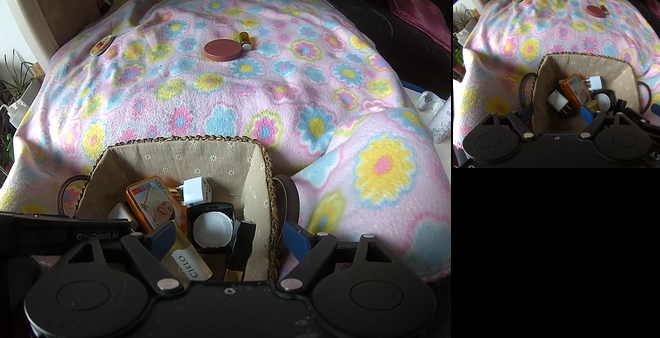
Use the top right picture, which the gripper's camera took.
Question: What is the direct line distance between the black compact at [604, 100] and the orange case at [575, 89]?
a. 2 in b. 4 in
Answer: b. 4 in

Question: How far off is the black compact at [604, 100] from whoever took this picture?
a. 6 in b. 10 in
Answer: b. 10 in

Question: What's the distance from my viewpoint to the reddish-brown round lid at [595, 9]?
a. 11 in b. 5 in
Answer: a. 11 in

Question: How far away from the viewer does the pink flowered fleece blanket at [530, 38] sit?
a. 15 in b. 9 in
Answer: b. 9 in

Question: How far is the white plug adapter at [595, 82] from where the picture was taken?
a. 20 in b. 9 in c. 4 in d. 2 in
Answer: b. 9 in

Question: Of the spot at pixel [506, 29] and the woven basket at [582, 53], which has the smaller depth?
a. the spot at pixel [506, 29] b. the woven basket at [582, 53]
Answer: b. the woven basket at [582, 53]

